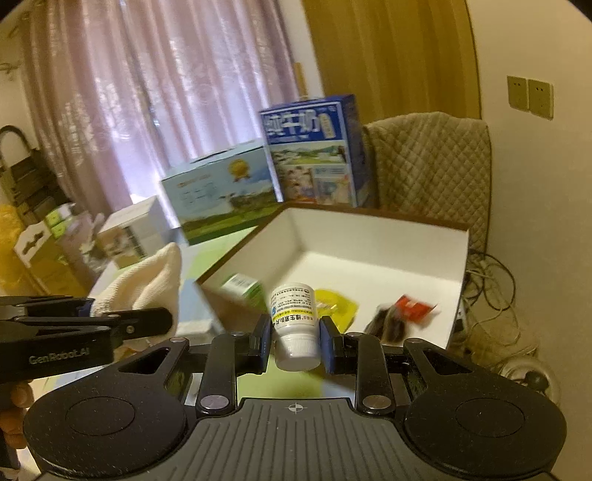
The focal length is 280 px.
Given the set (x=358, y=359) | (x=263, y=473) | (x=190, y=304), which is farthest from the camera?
(x=190, y=304)

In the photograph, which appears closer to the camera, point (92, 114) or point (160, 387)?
point (160, 387)

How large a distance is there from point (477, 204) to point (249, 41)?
133.7 cm

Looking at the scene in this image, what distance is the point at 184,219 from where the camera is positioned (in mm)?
679

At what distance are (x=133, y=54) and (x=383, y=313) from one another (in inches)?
69.36

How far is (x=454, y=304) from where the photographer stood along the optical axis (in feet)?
1.268

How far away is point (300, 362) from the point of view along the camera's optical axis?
120mm

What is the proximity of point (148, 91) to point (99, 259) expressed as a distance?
97.0cm

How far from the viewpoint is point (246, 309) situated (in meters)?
0.328

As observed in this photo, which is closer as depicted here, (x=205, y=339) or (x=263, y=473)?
(x=263, y=473)

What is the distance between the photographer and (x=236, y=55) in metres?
1.178

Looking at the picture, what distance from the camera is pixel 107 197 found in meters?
1.556

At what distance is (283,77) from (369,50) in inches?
32.82

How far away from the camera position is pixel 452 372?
0.070m

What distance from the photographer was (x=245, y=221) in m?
0.717

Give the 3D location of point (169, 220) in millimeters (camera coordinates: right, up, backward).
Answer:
(-429, 118, -862)

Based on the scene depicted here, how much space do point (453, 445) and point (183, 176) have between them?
0.690 metres

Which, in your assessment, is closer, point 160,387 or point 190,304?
point 160,387

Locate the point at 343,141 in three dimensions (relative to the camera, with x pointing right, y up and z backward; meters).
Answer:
(0.104, 0.251, -0.569)

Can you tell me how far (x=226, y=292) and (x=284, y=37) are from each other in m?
1.393

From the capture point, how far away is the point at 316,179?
66.8 cm

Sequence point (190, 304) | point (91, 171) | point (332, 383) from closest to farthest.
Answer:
1. point (332, 383)
2. point (190, 304)
3. point (91, 171)

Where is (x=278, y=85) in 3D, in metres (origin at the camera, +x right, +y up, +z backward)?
(-0.094, 0.897, -1.267)
